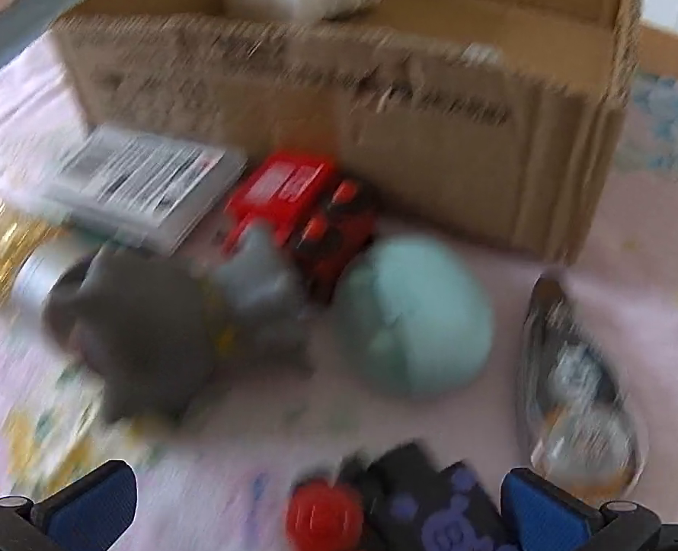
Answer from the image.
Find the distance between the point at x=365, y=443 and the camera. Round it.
7 inches
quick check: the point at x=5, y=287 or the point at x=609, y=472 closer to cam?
the point at x=609, y=472
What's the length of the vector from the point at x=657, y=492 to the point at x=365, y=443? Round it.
4 inches
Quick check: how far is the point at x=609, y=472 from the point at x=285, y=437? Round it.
4 inches
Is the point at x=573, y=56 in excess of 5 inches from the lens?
yes
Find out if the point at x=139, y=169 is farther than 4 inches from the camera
yes
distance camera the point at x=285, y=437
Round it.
7 inches
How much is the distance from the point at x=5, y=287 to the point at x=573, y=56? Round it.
12 inches
